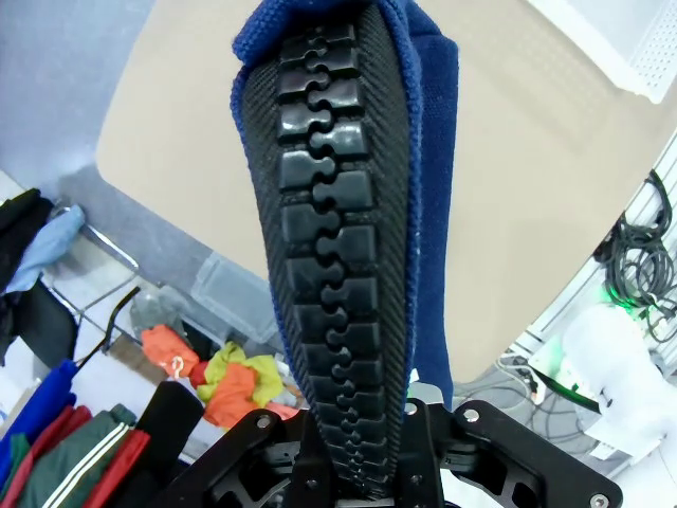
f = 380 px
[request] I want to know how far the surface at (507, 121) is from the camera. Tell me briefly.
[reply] Close to 359 mm.
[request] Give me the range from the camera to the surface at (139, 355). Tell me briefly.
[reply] Estimated at 1636 mm.
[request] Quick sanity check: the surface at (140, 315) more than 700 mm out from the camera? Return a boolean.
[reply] true
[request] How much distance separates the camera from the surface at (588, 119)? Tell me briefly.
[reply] 344 mm or so.
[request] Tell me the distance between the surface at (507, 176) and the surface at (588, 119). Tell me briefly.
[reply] Estimated: 122 mm.
